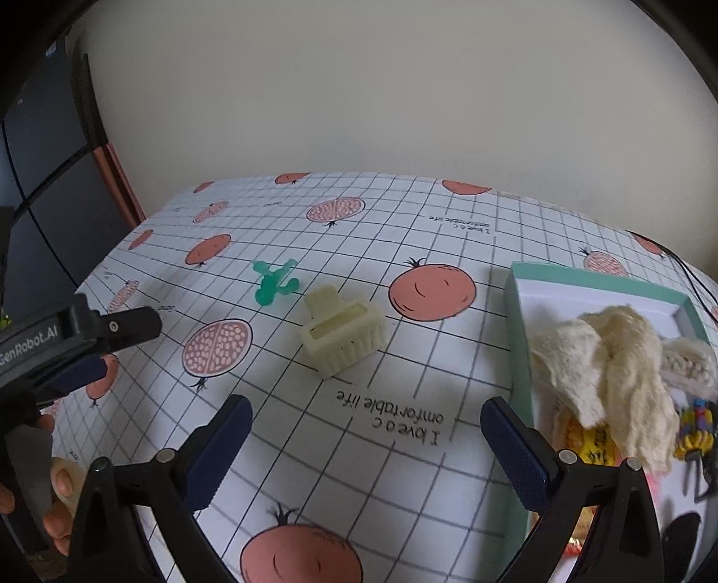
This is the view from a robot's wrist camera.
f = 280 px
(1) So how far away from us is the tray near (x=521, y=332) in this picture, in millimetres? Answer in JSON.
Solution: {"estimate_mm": 147}
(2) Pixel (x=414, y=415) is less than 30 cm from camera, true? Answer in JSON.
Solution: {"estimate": true}
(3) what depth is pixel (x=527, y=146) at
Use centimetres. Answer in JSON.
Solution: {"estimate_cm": 28.2}
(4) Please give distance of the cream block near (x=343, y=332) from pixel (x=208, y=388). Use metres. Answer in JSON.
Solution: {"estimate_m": 0.117}
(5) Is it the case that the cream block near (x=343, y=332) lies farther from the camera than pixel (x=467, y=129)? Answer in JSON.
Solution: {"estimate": false}
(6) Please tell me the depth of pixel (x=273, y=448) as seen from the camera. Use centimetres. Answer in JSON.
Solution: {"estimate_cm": 14.8}
